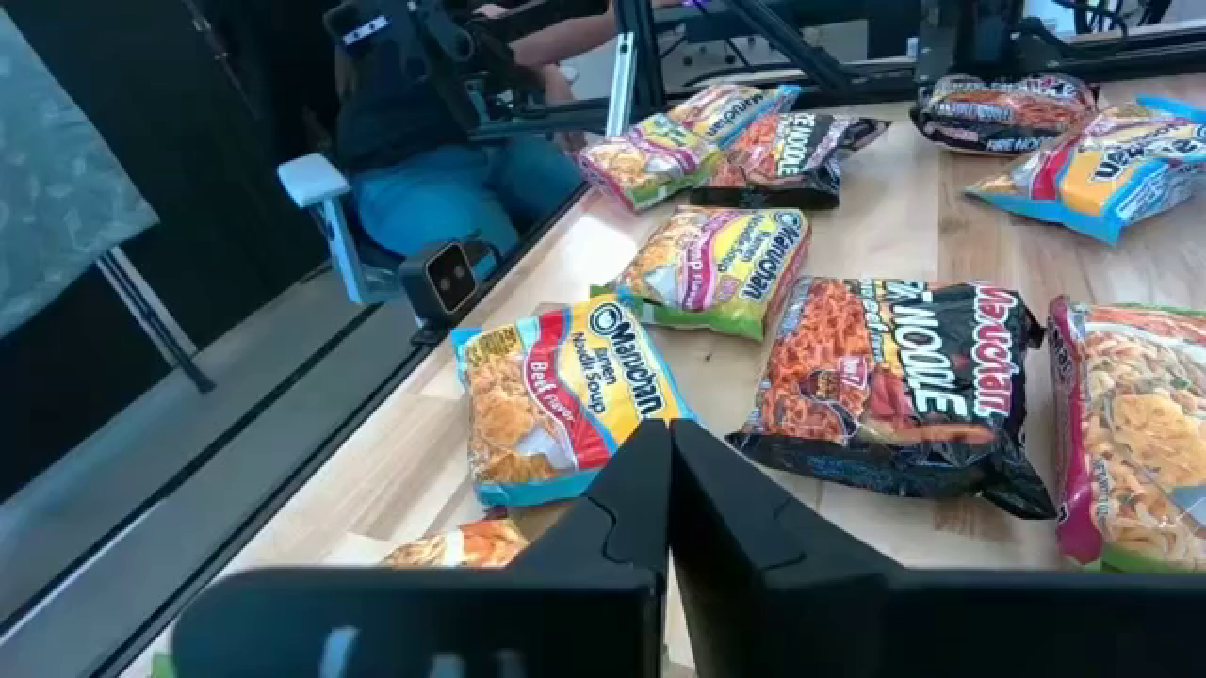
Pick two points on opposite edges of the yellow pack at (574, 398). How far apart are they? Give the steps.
Actual size ~ 10.1 cm
Opposite edges: (472, 423), (670, 376)
Size in pixels = sqrt((670 - 472)**2 + (423 - 376)**2) = 204 px
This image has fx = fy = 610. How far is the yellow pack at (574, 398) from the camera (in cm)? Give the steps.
Depth = focal length * actual size / size in pixels = 610 * 10.1 / 204 = 30.2 cm
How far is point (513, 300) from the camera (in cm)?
47.0
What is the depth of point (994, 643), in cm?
3.6
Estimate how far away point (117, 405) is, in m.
2.095
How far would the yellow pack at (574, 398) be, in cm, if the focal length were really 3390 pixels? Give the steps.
Depth = focal length * actual size / size in pixels = 3390 * 10.1 / 204 = 167.8 cm
